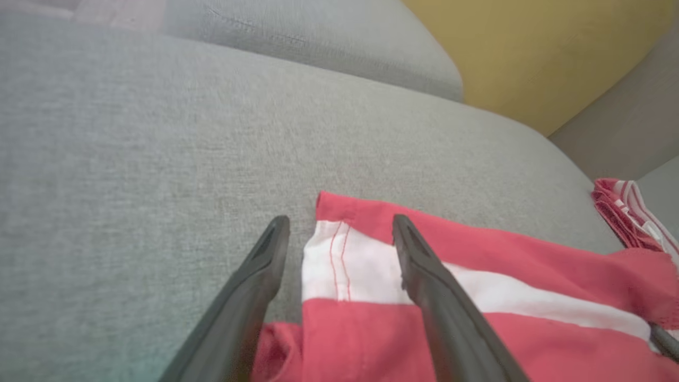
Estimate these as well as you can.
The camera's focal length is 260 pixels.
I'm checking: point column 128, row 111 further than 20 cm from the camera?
No.
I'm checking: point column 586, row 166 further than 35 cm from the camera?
Yes.
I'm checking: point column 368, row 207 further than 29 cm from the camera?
No.
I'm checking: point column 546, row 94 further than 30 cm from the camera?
Yes.
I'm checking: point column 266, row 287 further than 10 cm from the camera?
No.
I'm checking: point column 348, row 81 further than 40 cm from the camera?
No.
